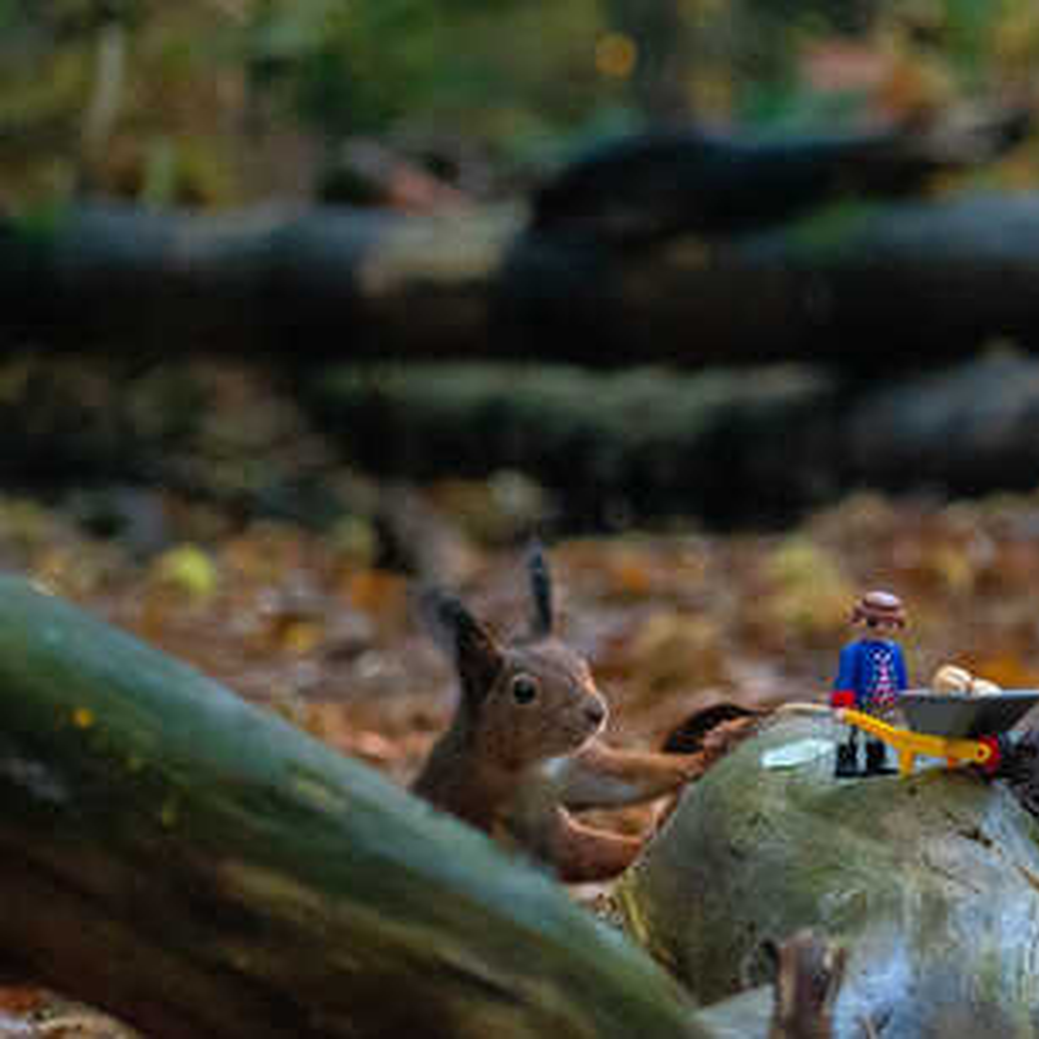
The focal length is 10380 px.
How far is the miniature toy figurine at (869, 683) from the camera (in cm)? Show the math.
Edges: (886, 590), (849, 777)
Actual span ~ 7.9 cm
Span in the image = sqrt((886 - 849)**2 + (777 - 590)**2) = 191 px
Distance from the camera = focal length * actual span / span in the image = 10380 * 7.9 / 191 = 429.3 cm
